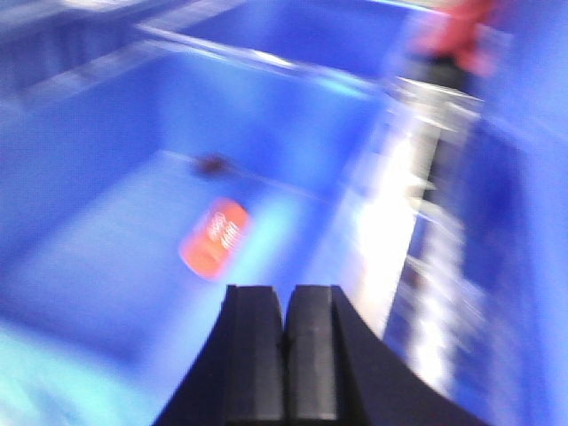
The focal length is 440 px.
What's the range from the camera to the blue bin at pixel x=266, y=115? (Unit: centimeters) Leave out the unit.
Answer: 55.7
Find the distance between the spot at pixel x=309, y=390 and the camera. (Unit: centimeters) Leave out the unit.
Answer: 8.7
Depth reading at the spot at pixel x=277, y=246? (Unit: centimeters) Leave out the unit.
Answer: 51.8
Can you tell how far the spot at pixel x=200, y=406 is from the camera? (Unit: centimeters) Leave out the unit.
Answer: 7.6
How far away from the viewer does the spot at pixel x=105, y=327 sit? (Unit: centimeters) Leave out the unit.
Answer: 41.5
